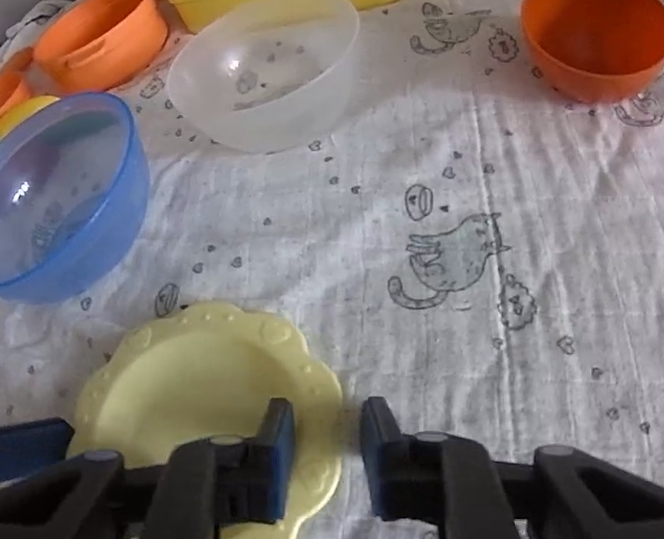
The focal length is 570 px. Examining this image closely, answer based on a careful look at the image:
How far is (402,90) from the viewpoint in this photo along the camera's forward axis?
0.252 metres

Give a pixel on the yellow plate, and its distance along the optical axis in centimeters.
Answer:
(183, 382), 17.1 centimeters

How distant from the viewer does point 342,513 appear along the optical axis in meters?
0.149

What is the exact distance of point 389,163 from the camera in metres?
0.229

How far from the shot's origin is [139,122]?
11.79 inches

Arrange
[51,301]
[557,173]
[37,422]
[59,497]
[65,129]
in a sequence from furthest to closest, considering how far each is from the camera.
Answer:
[65,129]
[51,301]
[557,173]
[37,422]
[59,497]

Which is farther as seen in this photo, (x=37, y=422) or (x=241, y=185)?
(x=241, y=185)

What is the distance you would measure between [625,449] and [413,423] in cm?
6.5

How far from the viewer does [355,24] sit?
0.758 feet

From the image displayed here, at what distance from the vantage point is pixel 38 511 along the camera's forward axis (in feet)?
0.242

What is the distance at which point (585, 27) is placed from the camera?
22.3cm

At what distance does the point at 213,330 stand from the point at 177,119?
0.161m

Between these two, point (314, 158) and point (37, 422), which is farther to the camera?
point (314, 158)

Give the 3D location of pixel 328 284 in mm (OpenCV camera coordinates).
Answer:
(-1, 5, 206)

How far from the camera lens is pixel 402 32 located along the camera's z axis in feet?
0.909

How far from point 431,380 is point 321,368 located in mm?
37

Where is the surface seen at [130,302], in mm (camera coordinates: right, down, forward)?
(-83, 14, 226)

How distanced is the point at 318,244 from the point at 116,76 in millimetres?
202
